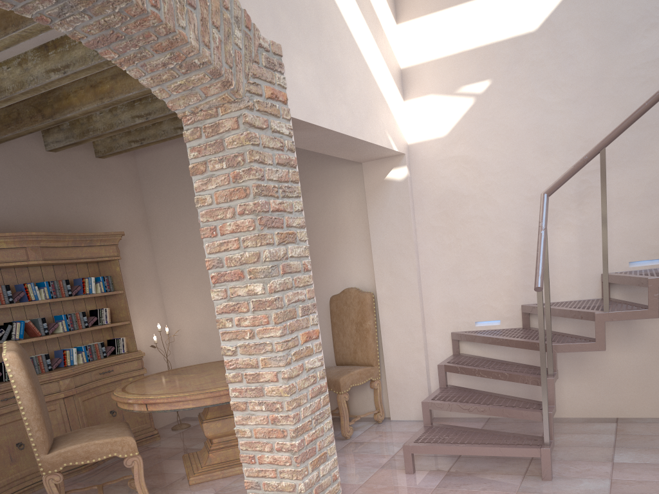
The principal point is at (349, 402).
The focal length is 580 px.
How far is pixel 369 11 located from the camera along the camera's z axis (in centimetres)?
408

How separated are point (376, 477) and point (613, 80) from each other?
320cm

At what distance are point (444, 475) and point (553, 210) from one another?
2209 millimetres

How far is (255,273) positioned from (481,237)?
241 centimetres

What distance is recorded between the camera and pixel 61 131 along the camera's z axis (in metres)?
4.91

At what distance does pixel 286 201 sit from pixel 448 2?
256 cm

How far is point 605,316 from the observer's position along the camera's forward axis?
3611 millimetres

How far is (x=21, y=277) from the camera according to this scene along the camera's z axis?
15.7 ft

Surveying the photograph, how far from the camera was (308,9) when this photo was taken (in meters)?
3.32

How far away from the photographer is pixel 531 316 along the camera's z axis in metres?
4.68

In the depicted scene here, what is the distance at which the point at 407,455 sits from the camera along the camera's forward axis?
3936mm

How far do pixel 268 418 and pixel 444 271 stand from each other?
2428mm

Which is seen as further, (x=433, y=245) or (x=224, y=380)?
(x=433, y=245)

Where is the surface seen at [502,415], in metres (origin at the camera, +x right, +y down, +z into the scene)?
(1.01, 0.09, 3.84)

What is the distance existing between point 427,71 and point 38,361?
12.7ft

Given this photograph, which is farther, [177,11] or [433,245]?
[433,245]

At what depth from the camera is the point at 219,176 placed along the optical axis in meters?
2.91

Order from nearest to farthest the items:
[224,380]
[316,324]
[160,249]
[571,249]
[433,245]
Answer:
[316,324]
[224,380]
[571,249]
[433,245]
[160,249]

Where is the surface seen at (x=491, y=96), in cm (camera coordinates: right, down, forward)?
(107, -231, 440)

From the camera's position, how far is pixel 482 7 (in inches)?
168

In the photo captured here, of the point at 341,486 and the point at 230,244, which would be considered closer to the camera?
the point at 230,244

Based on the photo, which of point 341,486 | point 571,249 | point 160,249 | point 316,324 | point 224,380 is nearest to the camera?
point 316,324

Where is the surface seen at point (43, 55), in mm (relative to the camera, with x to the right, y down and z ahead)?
(-1802, -2046, 3437)
